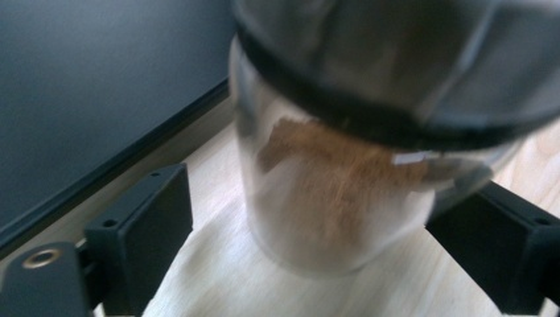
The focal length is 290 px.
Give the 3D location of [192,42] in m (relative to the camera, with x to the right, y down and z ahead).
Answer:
(-0.051, -0.067, 0.164)

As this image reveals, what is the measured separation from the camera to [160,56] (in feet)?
0.515

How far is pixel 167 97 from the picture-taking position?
0.471 feet

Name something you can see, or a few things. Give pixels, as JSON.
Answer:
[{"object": "jar", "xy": [330, 192]}]

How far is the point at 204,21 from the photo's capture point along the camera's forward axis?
17.5cm

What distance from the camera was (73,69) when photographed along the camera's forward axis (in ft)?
0.485

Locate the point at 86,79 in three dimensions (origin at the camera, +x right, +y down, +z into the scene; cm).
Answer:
(-9.9, -4.0, 14.5)

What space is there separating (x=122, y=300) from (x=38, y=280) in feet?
0.055

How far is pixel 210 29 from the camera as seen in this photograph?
17.2 cm

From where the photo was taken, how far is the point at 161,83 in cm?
14.7

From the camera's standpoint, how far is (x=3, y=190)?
11.4 centimetres

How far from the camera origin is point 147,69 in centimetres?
15.2
